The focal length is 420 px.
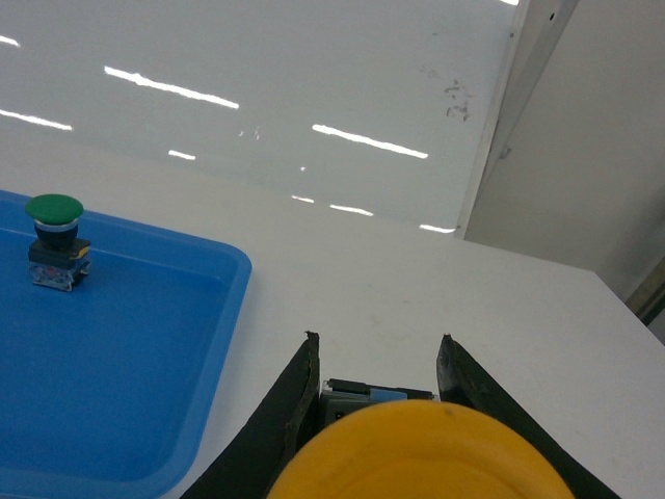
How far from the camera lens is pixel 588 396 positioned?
18.10 inches

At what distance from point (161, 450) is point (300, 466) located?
9.82 inches

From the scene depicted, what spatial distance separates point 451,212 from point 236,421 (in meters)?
0.508

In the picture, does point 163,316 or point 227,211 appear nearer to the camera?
point 163,316

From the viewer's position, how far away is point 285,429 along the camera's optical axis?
0.069m

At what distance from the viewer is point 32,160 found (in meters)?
0.522

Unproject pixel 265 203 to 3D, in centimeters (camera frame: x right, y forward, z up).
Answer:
(-10.9, 60.1, 8.2)

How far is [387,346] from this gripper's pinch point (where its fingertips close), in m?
0.335

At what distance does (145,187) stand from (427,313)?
39.3 cm

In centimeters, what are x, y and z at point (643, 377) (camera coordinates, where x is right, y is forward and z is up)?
(37.5, 52.0, -14.6)

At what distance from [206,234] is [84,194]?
0.150m

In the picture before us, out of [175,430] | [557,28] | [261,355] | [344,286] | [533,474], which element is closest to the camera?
[533,474]

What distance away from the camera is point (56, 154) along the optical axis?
550 mm

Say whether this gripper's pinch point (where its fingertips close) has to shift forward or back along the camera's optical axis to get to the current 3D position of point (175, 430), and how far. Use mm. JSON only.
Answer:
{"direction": "forward", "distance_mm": 181}

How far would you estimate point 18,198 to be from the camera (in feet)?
1.290

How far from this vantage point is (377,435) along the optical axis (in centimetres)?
6.4

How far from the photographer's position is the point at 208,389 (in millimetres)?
289

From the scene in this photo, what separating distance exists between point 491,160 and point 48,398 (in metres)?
0.659

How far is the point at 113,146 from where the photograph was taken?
603 millimetres

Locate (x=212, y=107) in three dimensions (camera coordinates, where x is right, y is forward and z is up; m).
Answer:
(-0.188, 0.608, 0.223)

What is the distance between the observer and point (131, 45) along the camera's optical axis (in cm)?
57.1

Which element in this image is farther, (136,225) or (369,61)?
(369,61)

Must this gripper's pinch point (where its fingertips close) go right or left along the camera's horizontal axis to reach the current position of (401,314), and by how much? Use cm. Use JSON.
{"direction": "right", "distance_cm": 5.9}

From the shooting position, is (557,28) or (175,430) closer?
(175,430)

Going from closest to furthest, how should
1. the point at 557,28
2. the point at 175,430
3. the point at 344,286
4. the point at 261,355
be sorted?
1. the point at 175,430
2. the point at 261,355
3. the point at 344,286
4. the point at 557,28

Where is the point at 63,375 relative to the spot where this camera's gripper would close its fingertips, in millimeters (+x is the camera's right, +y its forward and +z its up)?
(-207, 197, -60)

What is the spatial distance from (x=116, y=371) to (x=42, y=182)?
0.308 meters
